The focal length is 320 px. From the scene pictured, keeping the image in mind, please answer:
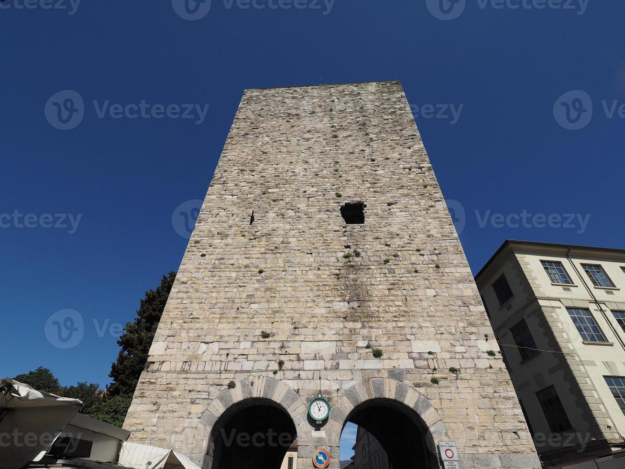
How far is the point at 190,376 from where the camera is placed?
274 inches

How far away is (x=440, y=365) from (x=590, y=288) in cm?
1307

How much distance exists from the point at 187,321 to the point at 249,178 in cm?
503

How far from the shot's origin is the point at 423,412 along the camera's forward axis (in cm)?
635

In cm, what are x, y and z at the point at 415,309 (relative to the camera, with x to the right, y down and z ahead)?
(243, 178, 766)

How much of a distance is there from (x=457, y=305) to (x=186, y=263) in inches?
275

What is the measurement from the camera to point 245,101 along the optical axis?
13875 millimetres

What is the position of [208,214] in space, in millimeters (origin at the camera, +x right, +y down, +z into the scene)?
(-3150, -600, 9812)

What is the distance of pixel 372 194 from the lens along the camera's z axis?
1000 centimetres

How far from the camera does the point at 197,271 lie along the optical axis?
28.2ft

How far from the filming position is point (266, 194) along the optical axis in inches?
404

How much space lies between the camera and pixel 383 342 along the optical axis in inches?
285

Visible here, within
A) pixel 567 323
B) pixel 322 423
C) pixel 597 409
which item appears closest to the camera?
pixel 322 423

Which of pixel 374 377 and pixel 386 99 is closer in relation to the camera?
pixel 374 377

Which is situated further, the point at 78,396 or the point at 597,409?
the point at 78,396

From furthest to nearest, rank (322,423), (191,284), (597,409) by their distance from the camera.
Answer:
(597,409) → (191,284) → (322,423)

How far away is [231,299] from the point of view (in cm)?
805

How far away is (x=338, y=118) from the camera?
12594mm

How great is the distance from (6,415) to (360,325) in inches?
238

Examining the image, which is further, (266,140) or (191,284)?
(266,140)

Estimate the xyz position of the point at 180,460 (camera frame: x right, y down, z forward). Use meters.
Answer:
(-2.19, 3.75, 5.41)

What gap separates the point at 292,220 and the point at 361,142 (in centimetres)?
423

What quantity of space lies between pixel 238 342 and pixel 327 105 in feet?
32.8
